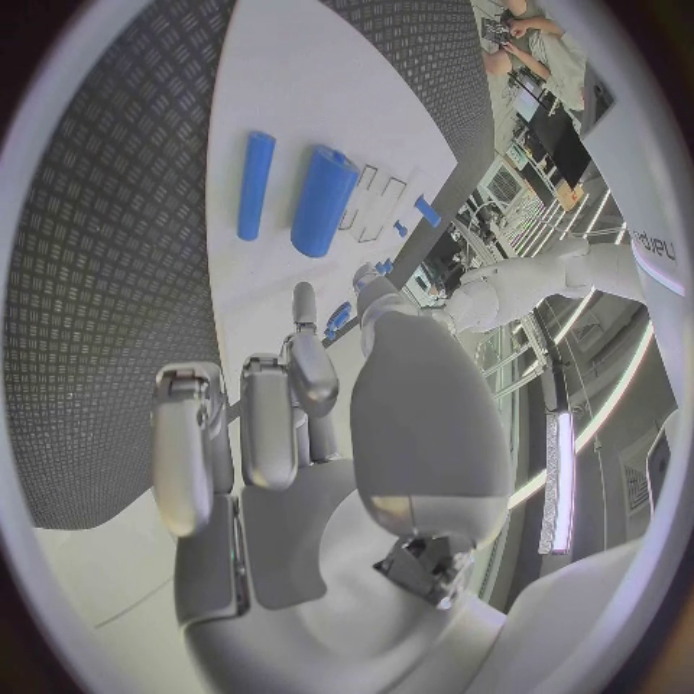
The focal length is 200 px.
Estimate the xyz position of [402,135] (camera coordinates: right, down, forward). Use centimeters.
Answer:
(6.0, -16.1, 13.8)

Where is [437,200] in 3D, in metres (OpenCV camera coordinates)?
(0.203, -0.243, 0.332)

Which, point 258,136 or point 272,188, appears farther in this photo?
point 272,188

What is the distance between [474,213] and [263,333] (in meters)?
0.855

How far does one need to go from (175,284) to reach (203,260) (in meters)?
0.023

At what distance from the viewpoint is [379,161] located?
150 millimetres

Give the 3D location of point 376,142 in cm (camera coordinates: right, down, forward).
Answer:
(3.1, -13.9, 13.0)

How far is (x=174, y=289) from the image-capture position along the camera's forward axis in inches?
4.07

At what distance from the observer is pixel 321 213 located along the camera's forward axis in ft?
0.382

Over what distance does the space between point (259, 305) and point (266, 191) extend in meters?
0.101

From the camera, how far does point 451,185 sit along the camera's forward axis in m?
0.328

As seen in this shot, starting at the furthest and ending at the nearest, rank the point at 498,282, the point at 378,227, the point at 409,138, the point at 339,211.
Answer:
1. the point at 498,282
2. the point at 378,227
3. the point at 409,138
4. the point at 339,211

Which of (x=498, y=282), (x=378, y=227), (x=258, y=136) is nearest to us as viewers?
(x=258, y=136)

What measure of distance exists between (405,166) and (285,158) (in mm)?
155

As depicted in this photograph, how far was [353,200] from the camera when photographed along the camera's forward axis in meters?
0.153

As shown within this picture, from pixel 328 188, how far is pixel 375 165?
0.084m

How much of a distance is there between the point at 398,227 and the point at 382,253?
2.73 inches

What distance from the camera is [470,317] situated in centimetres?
36.4

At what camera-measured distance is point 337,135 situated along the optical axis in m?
0.105

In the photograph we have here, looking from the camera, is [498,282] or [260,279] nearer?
[260,279]

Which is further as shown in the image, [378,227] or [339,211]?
[378,227]

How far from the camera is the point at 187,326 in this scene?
132 millimetres

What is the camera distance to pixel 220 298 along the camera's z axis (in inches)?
5.52
